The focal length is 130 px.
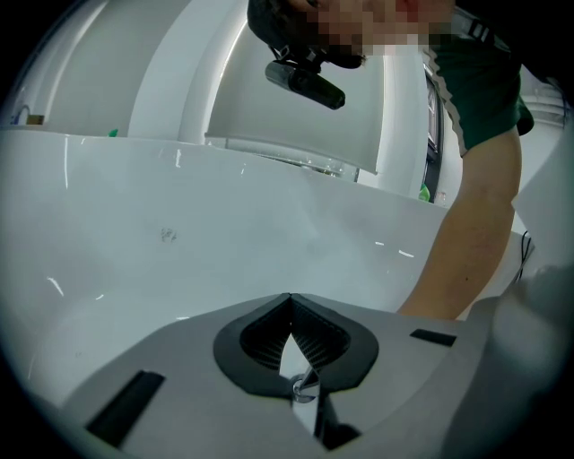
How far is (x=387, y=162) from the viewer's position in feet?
1.70

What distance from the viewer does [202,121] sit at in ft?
1.15

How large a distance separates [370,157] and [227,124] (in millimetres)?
631

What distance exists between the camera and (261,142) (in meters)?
0.44

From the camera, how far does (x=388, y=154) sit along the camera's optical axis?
19.66 inches

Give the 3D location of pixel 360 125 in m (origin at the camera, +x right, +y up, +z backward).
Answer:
(0.322, 0.470, -0.471)

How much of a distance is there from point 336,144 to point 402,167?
31.2cm

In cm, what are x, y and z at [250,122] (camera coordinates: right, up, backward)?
(-13.6, 39.4, -40.7)

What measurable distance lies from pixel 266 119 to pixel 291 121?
95mm

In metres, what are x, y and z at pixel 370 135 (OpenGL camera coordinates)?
(0.387, 0.441, -0.496)

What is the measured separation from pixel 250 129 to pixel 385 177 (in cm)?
62.7

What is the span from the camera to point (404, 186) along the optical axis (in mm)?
471

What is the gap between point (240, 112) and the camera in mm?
385

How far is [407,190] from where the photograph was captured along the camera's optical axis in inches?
18.24

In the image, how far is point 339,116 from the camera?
0.45 meters

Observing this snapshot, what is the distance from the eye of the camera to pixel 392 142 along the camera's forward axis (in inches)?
18.28

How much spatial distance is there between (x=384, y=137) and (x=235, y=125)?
66.3 cm

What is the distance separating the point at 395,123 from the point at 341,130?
0.28m
